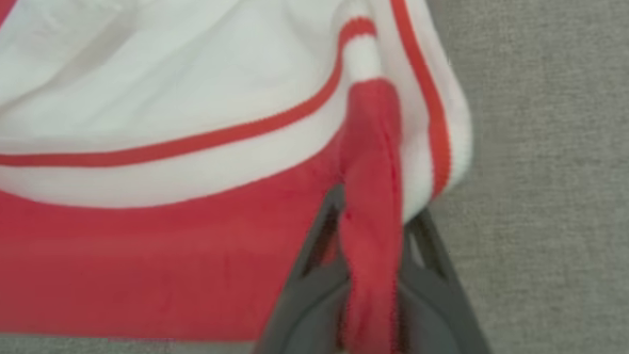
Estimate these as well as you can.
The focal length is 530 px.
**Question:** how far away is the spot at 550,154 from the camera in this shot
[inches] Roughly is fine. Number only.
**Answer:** 6

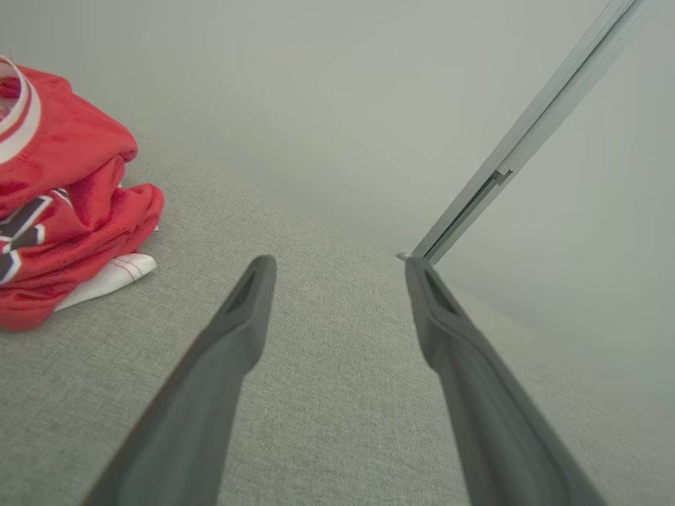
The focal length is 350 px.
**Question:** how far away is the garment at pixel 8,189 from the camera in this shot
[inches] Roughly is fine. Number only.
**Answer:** 6

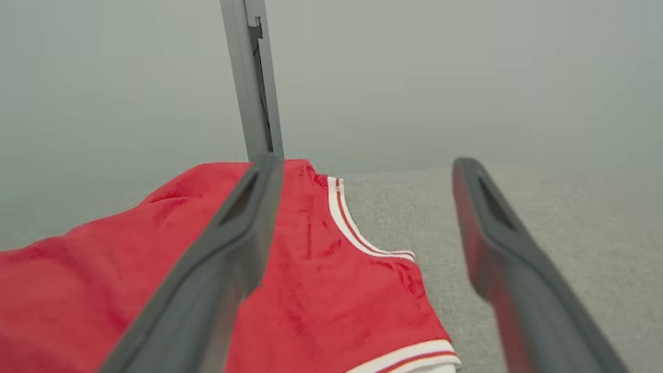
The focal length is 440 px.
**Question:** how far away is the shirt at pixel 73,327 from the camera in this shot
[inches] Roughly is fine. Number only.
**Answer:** 12

